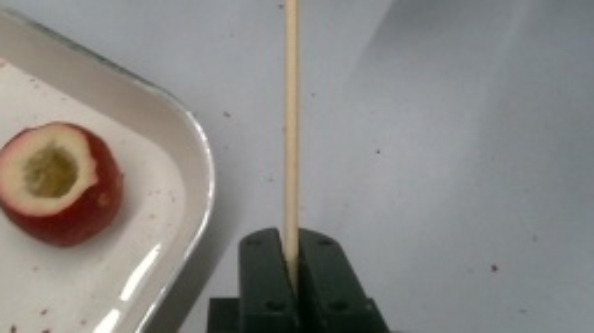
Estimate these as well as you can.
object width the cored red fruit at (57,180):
3 centimetres
